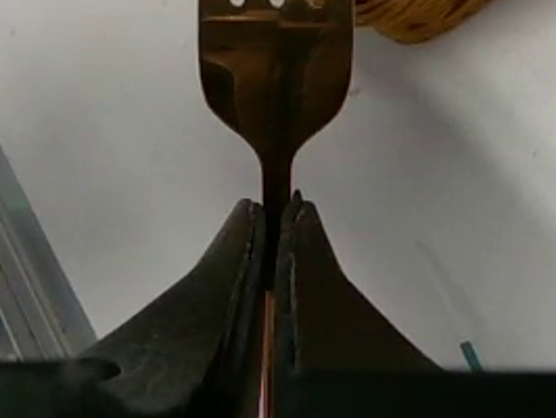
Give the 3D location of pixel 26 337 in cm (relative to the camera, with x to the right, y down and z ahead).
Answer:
(-14.0, 7.0, 47.1)

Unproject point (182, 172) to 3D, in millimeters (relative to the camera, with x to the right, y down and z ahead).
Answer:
(-50, -20, 436)

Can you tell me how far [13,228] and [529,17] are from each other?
31.7 centimetres

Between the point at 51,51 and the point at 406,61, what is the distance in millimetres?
234

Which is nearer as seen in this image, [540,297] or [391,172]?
[540,297]

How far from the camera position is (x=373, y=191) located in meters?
0.379

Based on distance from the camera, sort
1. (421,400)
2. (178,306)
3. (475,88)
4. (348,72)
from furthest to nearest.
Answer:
(475,88) → (348,72) → (178,306) → (421,400)

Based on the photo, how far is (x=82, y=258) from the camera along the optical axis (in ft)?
1.509

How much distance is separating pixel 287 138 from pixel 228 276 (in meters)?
0.031

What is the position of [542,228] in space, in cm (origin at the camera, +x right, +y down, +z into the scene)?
(11.0, 0.8, 33.8)

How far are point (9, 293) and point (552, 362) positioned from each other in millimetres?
307

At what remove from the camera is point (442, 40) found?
37.3 cm

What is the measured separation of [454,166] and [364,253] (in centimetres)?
5.7

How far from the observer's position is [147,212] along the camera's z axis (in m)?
0.443

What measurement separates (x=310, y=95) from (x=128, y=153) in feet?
1.122

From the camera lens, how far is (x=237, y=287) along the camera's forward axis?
10.1 cm

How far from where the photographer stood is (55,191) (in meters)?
0.480

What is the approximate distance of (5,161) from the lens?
507 millimetres

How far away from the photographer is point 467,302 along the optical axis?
13.76 inches

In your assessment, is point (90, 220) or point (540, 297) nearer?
point (540, 297)

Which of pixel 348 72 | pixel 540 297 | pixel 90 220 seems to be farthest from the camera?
pixel 90 220

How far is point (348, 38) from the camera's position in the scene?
0.404ft

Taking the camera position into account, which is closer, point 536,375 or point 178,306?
point 536,375
